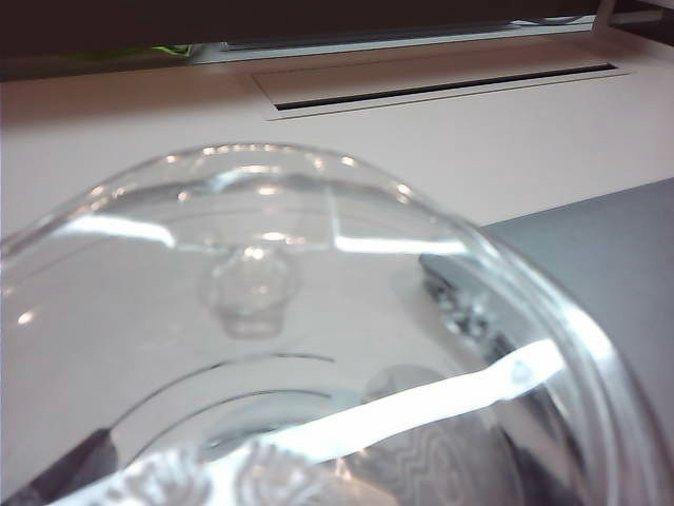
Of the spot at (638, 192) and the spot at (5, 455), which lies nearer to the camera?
the spot at (5, 455)
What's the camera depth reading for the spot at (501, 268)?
21.2 centimetres
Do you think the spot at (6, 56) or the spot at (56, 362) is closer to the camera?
the spot at (56, 362)
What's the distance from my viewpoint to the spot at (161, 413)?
17.0 centimetres
